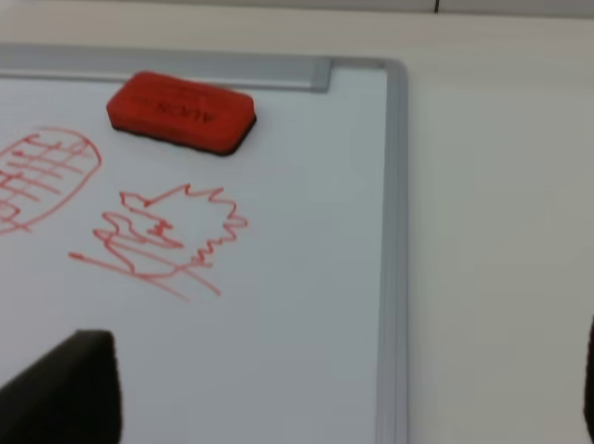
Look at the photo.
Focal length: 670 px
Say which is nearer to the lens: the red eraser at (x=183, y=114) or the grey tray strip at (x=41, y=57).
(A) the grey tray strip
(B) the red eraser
B
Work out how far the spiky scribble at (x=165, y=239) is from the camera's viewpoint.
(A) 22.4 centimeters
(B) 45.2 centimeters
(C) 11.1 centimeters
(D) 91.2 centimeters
B
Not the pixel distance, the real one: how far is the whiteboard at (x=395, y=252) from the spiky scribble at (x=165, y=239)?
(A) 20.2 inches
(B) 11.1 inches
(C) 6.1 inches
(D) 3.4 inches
C
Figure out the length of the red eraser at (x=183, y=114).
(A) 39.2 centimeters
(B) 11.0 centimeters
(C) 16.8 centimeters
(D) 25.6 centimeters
B
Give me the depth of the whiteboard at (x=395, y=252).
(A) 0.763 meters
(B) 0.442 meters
B
